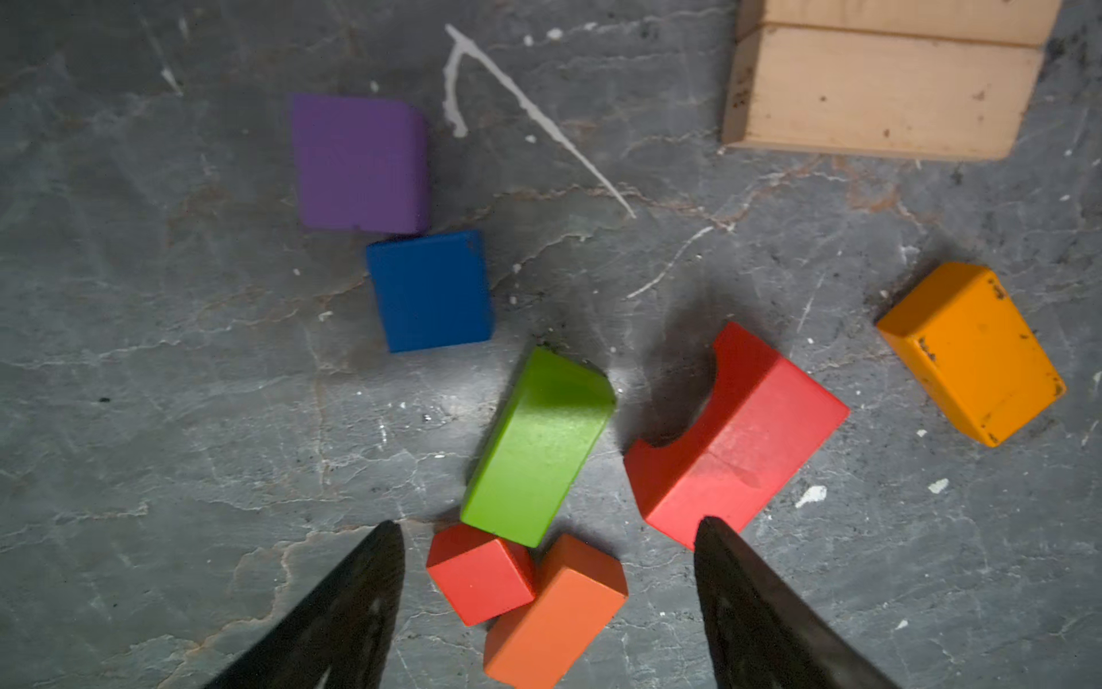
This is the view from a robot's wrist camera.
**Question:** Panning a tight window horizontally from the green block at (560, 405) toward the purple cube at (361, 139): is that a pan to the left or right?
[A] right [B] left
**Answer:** B

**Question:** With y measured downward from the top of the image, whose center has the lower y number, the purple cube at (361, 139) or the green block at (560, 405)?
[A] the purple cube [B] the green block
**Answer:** A

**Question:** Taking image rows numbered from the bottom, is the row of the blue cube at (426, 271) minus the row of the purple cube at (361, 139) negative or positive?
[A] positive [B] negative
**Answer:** B

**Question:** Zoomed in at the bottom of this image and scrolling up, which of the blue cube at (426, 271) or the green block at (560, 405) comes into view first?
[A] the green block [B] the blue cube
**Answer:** A

